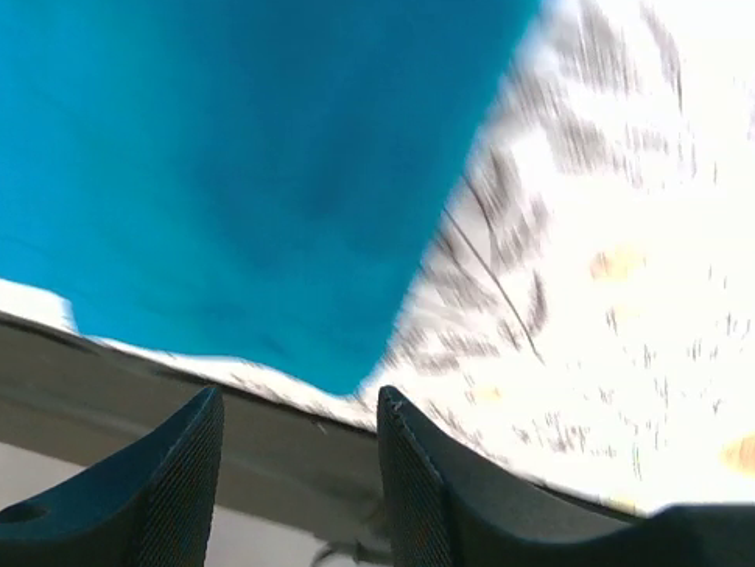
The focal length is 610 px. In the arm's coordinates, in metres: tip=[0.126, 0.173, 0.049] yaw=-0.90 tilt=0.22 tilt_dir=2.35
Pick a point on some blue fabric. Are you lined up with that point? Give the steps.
Blue fabric: pixel (198, 137)
Going straight down, the gripper lands at: (325, 296)
Error right in the picture ~ -0.030 m
Error up in the picture ~ 0.048 m
Picture right, in the arm's axes = (cos(yaw), sin(yaw)) = (cos(-0.90), sin(-0.90)) = (0.622, -0.783)
Picture up, in the arm's axes = (-sin(yaw), cos(yaw)) = (0.783, 0.622)
Move = error right * picture right + error up * picture up = -0.030 * (0.622, -0.783) + 0.048 * (0.783, 0.622) = (0.019, 0.053) m
Target = tip + move = (0.126, 0.173) + (0.019, 0.053) = (0.145, 0.226) m
Length of the move = sqrt(0.019**2 + 0.053**2) = 0.056 m
Lined up (within 0.02 m)? 0.056 >= 0.02, so no
